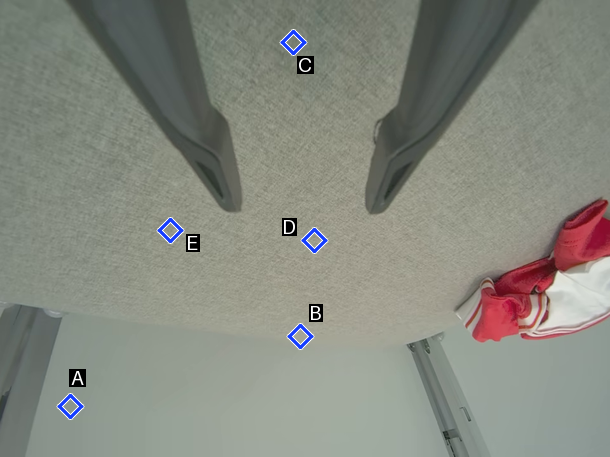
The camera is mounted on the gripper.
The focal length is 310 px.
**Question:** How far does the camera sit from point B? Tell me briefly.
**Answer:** About 36.3 centimetres from the camera.

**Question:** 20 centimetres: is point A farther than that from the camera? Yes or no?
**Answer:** Yes

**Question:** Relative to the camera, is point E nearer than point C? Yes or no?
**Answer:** No

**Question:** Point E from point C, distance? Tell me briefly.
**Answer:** They're about 11.8 centimetres apart.

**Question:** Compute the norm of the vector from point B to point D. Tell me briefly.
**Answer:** Roughly 19.2 centimetres.

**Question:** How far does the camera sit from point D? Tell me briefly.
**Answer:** Around 21.1 centimetres.

